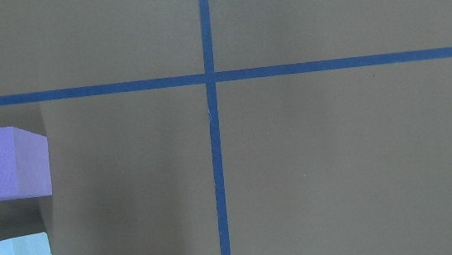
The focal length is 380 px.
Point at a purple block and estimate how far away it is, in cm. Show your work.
Position in the image: (5, 165)
Edges: (0, 128), (6, 199)
Apparent size = √((6 − 0)² + (199 − 128)²) = 71 px
Actual size ≈ 6.3 cm
Depth = focal length × actual size ÷ apparent size = 380 × 6.3 ÷ 71 = 33.7 cm
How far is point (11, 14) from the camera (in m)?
0.401
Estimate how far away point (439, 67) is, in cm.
38.1
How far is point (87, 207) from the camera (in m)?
0.392
